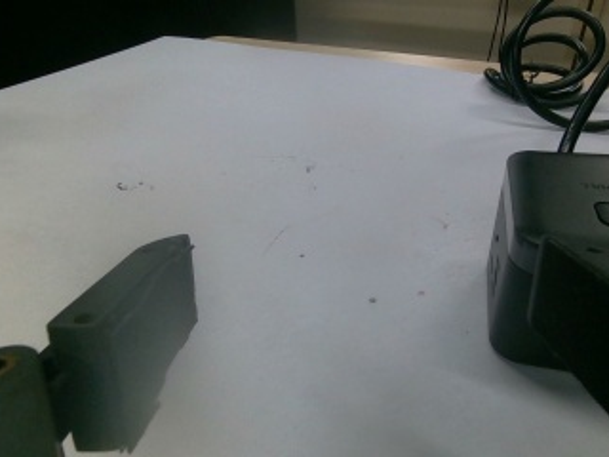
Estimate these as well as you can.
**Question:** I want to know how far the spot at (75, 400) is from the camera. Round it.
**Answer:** Roughly 6 cm from the viewpoint.

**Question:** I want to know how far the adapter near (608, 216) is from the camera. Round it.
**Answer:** Roughly 12 cm from the viewpoint.

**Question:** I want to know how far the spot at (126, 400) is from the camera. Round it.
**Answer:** Roughly 7 cm from the viewpoint.

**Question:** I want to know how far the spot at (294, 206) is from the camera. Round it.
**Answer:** Roughly 25 cm from the viewpoint.

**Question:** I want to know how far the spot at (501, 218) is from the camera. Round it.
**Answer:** Roughly 15 cm from the viewpoint.

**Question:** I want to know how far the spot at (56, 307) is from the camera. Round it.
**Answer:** Roughly 20 cm from the viewpoint.

